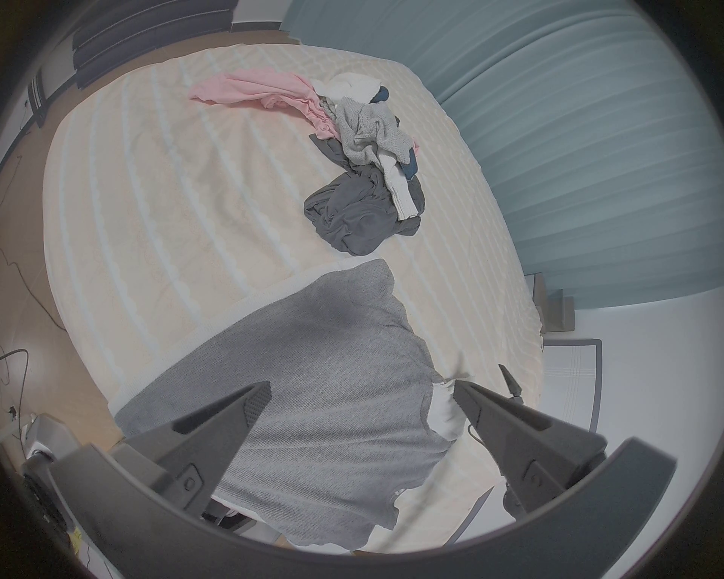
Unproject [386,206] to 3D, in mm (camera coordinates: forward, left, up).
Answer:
(332, -46, 148)

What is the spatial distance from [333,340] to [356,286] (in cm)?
9.6

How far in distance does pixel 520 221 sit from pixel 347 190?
130.9 centimetres

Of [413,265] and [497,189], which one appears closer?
[413,265]

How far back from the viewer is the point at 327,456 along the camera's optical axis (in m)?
0.265

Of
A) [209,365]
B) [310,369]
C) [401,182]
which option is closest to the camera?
[209,365]

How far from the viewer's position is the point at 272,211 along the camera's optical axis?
284 millimetres

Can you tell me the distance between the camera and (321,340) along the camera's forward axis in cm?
28.8

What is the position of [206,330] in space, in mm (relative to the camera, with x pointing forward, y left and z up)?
(217, 206, -55)

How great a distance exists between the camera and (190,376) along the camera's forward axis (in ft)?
0.633

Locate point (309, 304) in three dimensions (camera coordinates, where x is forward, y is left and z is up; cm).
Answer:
(28.2, 7.6, -2.3)

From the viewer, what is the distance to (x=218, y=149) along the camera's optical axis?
0.239 m

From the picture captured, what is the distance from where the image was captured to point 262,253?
269 mm

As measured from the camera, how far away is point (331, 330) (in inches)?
11.57

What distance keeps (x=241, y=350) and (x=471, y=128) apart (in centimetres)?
143.1

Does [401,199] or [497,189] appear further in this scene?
[497,189]

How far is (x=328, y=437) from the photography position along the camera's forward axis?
27.1 centimetres

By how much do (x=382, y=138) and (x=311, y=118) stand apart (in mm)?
177

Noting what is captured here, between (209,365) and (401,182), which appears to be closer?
(209,365)

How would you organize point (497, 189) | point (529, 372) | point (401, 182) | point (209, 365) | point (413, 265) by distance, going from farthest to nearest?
point (497, 189) → point (529, 372) → point (413, 265) → point (401, 182) → point (209, 365)

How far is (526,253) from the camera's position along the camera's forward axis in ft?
3.663

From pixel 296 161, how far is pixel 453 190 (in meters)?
0.536
